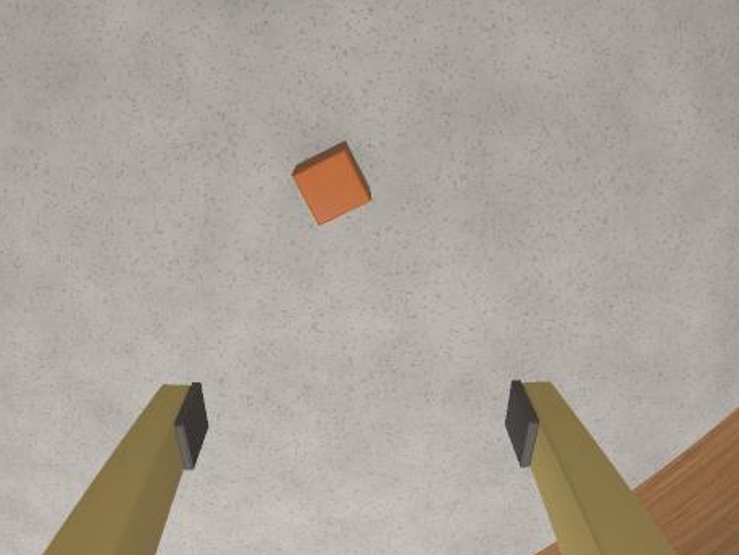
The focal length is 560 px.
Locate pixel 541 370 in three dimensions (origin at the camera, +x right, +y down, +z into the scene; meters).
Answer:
(0.126, 0.068, 0.391)

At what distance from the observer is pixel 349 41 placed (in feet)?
0.997

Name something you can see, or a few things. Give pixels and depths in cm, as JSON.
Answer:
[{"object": "cube", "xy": [331, 183], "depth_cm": 30.2}]

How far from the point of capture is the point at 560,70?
0.312 m

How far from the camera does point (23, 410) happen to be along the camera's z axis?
1.292ft

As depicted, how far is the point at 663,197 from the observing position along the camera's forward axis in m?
0.344

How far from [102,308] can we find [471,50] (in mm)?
299

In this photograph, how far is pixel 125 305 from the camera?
361 millimetres

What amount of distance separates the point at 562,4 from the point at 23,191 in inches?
14.56

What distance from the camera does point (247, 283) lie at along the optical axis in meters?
0.358

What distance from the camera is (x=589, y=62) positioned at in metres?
0.310

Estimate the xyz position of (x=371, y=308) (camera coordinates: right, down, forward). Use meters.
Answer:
(0.002, 0.021, 0.368)

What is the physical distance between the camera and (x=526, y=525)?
17.87 inches
